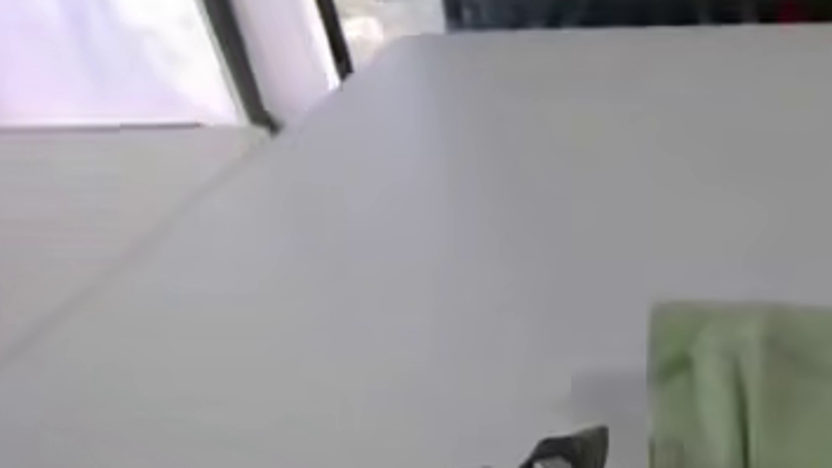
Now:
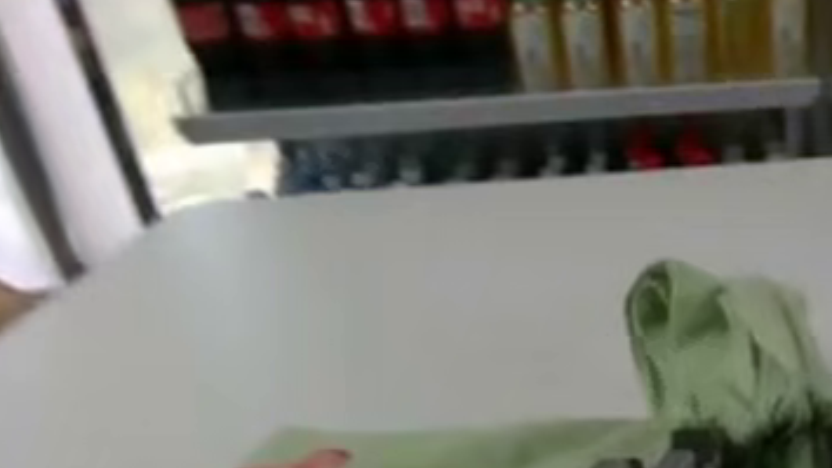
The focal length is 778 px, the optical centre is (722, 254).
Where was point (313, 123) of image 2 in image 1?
out of view
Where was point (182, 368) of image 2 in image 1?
[432, 168]
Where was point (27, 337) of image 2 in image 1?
[299, 137]
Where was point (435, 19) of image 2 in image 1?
out of view
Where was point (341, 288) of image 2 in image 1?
[558, 112]
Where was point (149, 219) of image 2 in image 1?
[342, 67]
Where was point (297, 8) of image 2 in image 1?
out of view
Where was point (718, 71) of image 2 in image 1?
out of view
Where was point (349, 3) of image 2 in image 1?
out of view
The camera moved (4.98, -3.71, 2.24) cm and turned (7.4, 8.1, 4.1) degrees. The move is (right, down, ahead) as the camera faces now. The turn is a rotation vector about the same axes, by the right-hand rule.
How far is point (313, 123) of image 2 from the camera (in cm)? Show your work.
Match in image 1: out of view, so can't triangulate
Depth: about 106.3 cm
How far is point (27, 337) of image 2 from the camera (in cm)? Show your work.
Match in image 1: (299, 137)
Lens distortion: too large to triangulate
Depth: about 42.4 cm
